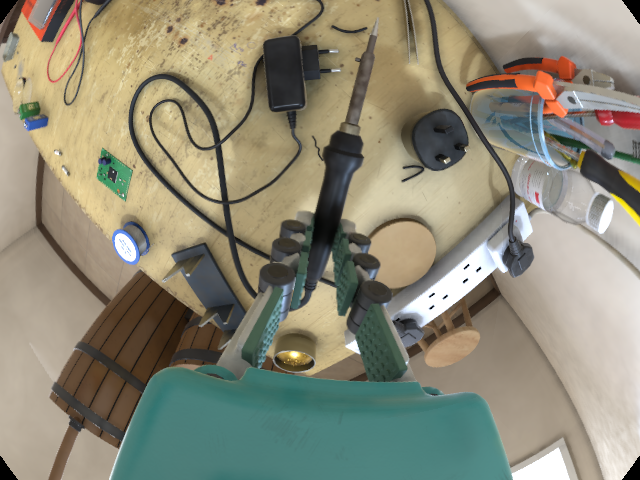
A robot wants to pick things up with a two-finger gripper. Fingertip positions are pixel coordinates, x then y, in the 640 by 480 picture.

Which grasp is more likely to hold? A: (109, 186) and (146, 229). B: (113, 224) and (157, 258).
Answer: B

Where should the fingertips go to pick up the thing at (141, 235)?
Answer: [[120, 218], [148, 261]]

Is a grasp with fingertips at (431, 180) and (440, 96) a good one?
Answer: Yes

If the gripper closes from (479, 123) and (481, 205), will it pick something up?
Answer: No

